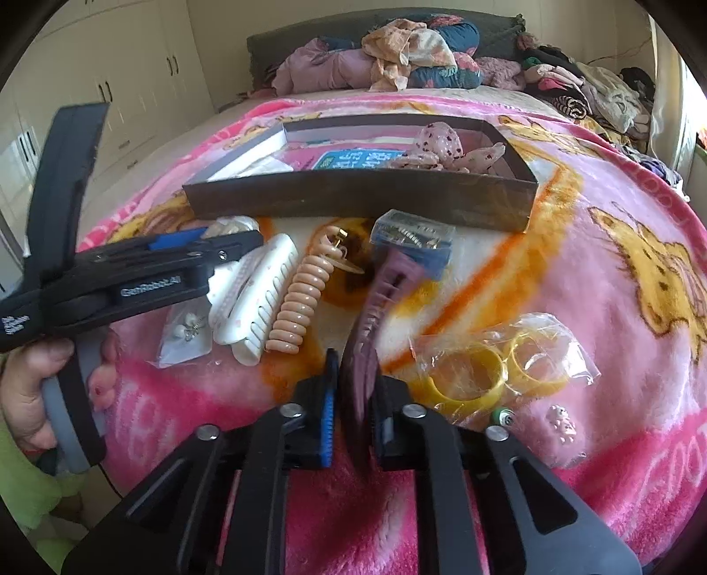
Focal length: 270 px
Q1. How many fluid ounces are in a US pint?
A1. 16 fluid ounces

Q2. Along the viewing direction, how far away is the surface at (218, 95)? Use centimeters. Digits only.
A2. 205.3

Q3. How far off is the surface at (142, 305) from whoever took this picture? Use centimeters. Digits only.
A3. 8.9

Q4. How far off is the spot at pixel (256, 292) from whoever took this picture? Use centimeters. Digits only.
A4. 13.1

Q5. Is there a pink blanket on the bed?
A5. Yes, there is.

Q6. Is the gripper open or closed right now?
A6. It's mostly closed, with the jaws around a dark purple item.

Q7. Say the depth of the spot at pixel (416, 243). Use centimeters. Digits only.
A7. 13.4

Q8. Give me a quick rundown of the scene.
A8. A black gripper is holding a dark purple item over a bed with a pink patterned blanket. Around it are a coiled beige item, a white plastic piece, yellow rings in clear plastic and a shallow open box. A hand holds another black device at left, and clothes and bedding are piled at the back.

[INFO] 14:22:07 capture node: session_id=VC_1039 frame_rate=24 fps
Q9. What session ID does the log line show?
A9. VC_1039

